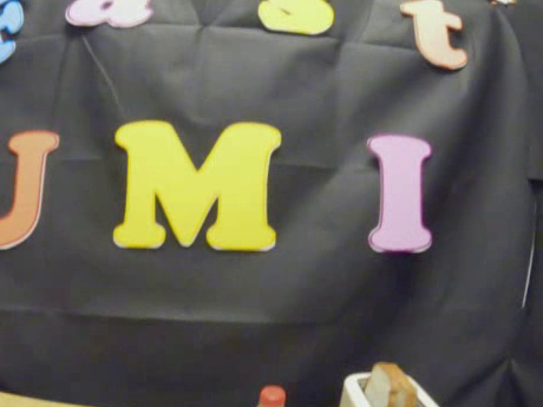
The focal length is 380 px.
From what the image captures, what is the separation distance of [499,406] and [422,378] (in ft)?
0.977

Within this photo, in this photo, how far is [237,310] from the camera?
2.561ft

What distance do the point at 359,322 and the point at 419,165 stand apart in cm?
44.7

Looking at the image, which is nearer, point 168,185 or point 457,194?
point 168,185

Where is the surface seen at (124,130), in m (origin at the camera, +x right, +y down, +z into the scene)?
(-0.312, -0.194, 0.775)

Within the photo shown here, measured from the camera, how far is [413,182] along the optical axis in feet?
2.805

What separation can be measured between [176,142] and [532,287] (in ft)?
3.197

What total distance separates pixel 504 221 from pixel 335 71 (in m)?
0.595

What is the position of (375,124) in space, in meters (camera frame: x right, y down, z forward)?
(0.243, -0.220, 0.859)

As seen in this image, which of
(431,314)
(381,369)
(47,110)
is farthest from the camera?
(431,314)

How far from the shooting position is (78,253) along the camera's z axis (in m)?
0.741

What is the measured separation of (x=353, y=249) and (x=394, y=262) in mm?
111

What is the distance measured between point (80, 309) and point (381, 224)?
708 millimetres

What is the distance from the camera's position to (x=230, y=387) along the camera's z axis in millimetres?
759

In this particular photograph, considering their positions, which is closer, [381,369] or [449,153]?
[381,369]

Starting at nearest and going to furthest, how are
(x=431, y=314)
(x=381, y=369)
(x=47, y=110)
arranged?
1. (x=381, y=369)
2. (x=47, y=110)
3. (x=431, y=314)

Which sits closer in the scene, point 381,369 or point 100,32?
point 381,369

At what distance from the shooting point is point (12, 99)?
73.2 cm

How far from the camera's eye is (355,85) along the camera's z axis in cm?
85.7

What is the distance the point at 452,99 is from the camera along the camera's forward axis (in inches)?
34.41

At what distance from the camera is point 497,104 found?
2.918ft

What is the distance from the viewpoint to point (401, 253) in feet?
2.768

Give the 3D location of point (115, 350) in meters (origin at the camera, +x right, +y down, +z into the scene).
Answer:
(-0.348, 0.363, 0.730)
